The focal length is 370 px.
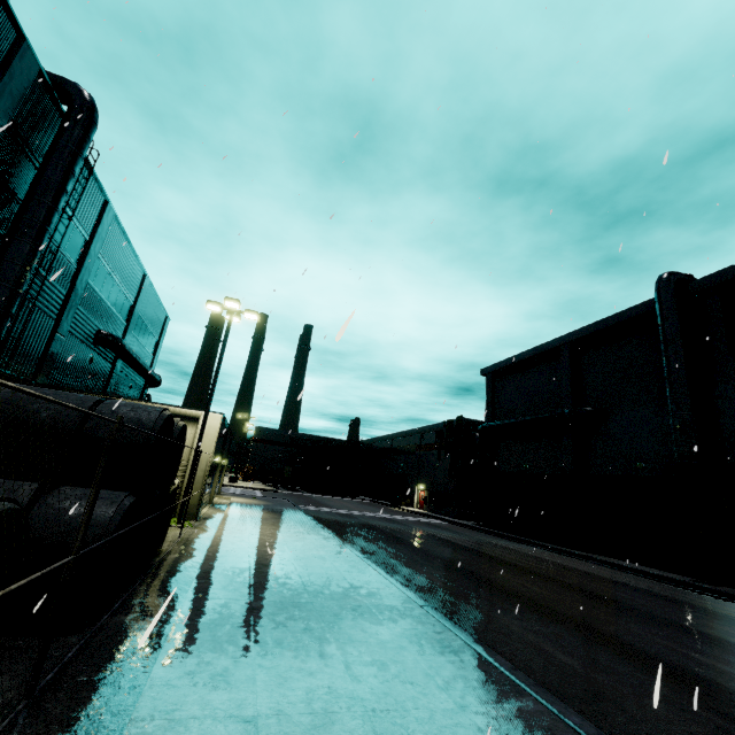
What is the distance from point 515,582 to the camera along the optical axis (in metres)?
13.4

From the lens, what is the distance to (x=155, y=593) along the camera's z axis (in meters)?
7.56

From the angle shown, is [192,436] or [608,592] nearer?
[608,592]

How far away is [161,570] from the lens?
29.9ft

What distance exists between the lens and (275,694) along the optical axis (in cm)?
441

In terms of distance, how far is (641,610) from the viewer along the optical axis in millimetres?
11758

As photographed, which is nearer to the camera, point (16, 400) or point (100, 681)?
point (100, 681)

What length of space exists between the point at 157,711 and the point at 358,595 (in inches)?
216

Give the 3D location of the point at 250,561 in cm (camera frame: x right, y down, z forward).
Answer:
(-335, 555, 1055)

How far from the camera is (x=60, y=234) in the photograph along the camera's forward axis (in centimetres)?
1648

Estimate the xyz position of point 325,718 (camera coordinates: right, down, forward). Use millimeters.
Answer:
(-466, 3905, 4090)

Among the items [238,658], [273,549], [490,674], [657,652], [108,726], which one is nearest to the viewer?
[108,726]

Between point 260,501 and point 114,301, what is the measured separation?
18157 mm

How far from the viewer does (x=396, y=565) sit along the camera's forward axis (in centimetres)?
1373

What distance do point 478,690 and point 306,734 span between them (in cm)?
261

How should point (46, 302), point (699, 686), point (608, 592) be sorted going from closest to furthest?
point (699, 686) < point (608, 592) < point (46, 302)

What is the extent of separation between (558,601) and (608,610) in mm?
1378

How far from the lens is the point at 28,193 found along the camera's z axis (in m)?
12.7

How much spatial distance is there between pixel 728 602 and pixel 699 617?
5.11 m

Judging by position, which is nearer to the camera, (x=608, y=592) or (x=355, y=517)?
(x=608, y=592)

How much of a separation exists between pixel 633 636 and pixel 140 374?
3142 cm

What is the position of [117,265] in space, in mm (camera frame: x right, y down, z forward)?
(-15208, -6188, 22375)

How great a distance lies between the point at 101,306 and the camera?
21.4 meters
